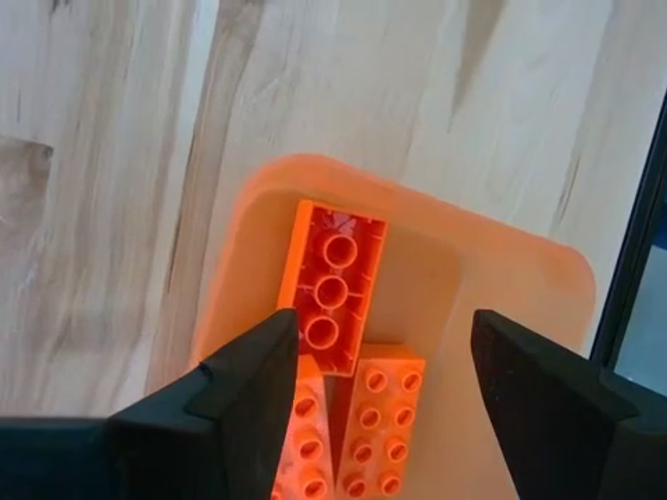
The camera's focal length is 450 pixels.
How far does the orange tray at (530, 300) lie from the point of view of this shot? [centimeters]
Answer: about 23.6 cm
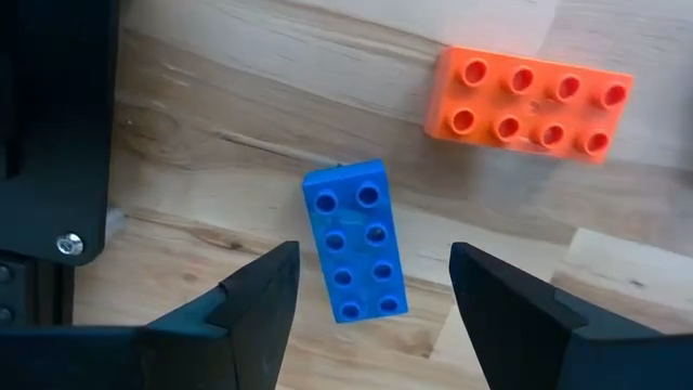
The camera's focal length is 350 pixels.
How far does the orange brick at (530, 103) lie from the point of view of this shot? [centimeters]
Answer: about 12.1 cm
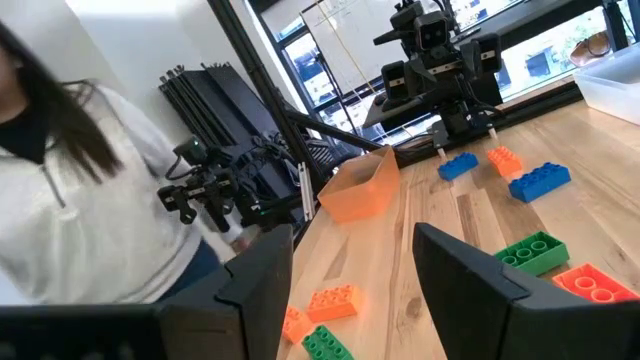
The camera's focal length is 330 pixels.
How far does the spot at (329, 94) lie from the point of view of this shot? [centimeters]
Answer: about 351.8 cm
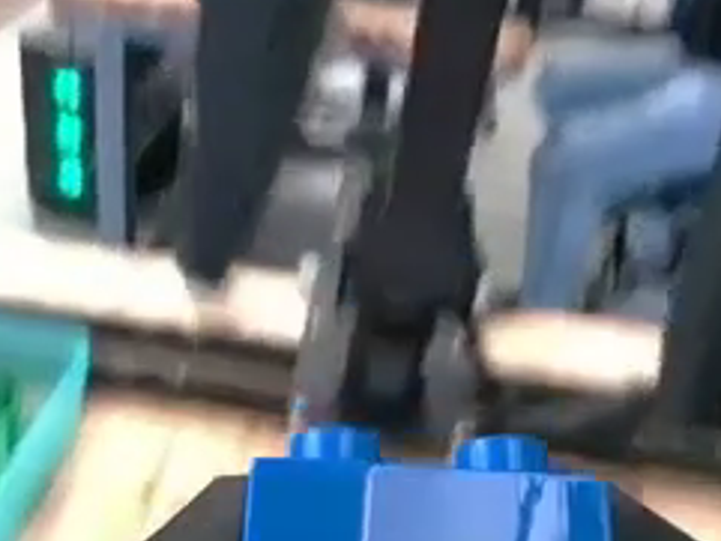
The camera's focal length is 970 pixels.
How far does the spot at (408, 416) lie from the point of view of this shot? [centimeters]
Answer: about 64.8 cm
